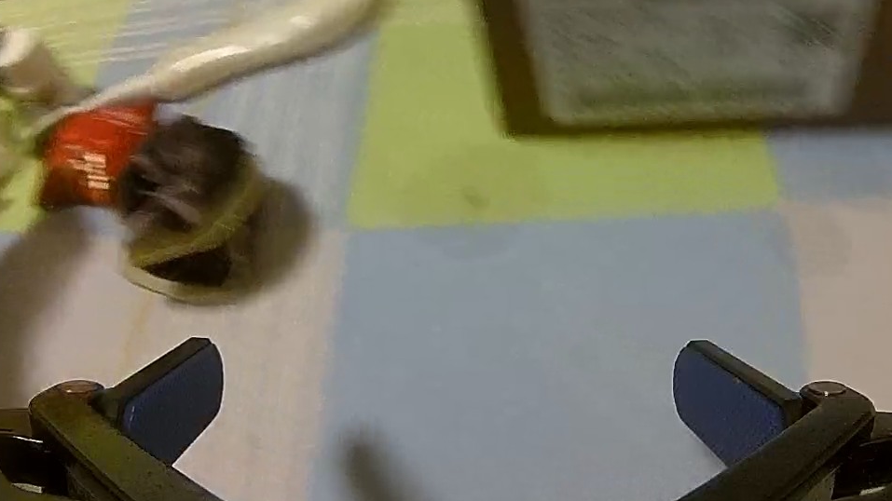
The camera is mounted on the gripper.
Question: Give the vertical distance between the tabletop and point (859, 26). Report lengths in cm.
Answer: 5.5 centimeters.

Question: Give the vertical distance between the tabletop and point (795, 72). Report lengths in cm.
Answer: 3.4 centimeters.

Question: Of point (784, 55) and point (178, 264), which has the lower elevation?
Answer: Point (178, 264).

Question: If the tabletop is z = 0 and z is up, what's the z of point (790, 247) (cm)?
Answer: 0.0 centimeters.

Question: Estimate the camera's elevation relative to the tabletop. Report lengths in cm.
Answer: 20.2 centimeters.

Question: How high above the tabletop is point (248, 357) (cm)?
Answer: 0.0 centimeters.

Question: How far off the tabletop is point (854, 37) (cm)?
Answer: 5.1 centimeters.

